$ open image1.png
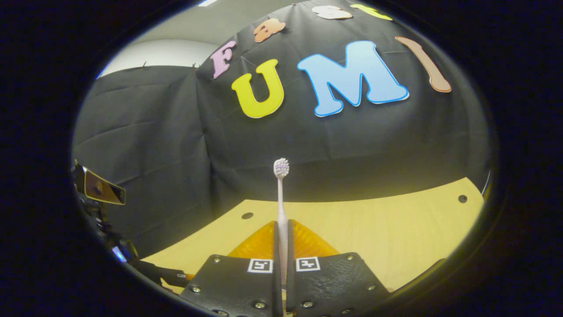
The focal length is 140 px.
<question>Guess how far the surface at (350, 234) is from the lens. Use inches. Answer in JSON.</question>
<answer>{"result_in": 12.5}</answer>
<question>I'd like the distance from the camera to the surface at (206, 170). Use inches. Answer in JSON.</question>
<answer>{"result_in": 34.2}</answer>
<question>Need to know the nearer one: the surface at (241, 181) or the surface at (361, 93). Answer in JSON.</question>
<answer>{"result": "surface at (361, 93)"}</answer>
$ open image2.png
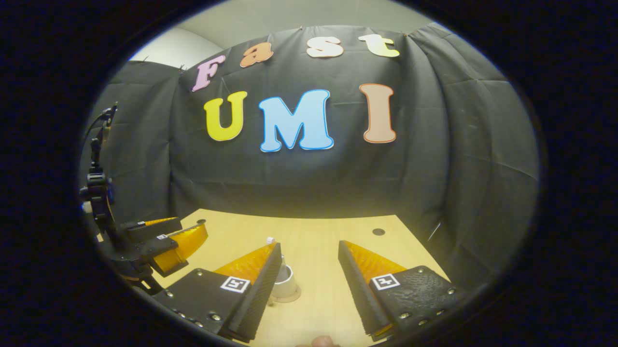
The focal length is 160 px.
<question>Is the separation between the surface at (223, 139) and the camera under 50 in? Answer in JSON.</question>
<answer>{"result": true}</answer>
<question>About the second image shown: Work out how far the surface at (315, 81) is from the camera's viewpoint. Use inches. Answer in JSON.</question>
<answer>{"result_in": 23.8}</answer>
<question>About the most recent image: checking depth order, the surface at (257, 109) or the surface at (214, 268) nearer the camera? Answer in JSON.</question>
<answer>{"result": "surface at (214, 268)"}</answer>
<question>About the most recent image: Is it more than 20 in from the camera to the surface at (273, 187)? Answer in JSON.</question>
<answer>{"result": true}</answer>
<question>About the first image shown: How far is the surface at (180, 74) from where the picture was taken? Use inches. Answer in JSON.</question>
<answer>{"result_in": 26.4}</answer>
